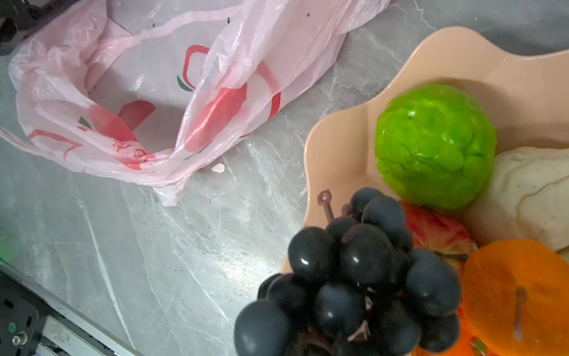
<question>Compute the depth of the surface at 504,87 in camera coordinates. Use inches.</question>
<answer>7.1</answer>
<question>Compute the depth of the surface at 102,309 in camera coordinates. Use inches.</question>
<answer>13.3</answer>
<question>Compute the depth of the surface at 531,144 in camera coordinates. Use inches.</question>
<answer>7.4</answer>
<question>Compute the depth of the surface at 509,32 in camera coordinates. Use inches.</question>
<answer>8.6</answer>
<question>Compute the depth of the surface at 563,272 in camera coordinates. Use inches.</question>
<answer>4.8</answer>
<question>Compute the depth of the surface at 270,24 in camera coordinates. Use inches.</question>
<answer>6.4</answer>
